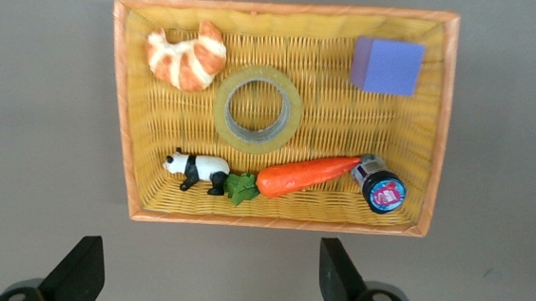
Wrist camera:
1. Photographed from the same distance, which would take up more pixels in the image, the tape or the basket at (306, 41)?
the basket
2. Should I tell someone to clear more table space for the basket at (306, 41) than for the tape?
yes
